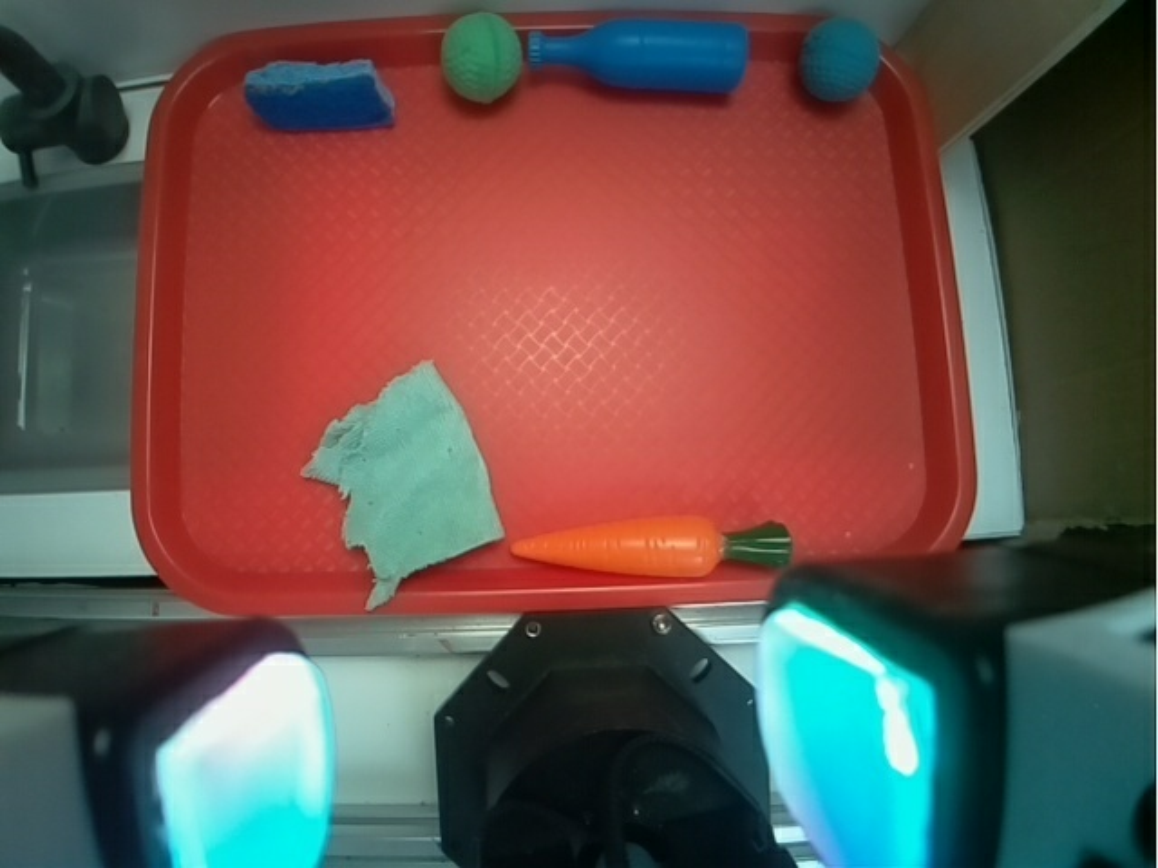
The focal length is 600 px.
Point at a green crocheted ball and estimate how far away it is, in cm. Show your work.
Position in the image: (482, 56)
Edges: (442, 58), (522, 58)
Apparent size = 522 - 442 = 80 px
Real size ≈ 3.9 cm
Depth = focal length × real size / apparent size = 600 × 3.9 / 80 = 29.2 cm
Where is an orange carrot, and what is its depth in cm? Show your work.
Position in the image: (643, 543)
Edges: (511, 547), (793, 547)
Apparent size = 793 - 511 = 282 px
Real size ≈ 13.4 cm
Depth = focal length × real size / apparent size = 600 × 13.4 / 282 = 28.5 cm
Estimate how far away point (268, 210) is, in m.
0.302
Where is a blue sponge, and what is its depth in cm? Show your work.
Position in the image: (321, 93)
Edges: (247, 98), (391, 94)
Apparent size = √((391 - 247)² + (98 - 94)²) = 144 px
Real size ≈ 7.4 cm
Depth = focal length × real size / apparent size = 600 × 7.4 / 144 = 30.8 cm
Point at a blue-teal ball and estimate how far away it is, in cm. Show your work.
Position in the image: (840, 56)
Edges: (800, 59), (880, 59)
Apparent size = 880 - 800 = 80 px
Real size ≈ 3.9 cm
Depth = focal length × real size / apparent size = 600 × 3.9 / 80 = 29.2 cm
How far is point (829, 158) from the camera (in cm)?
31.2
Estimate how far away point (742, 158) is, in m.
0.311
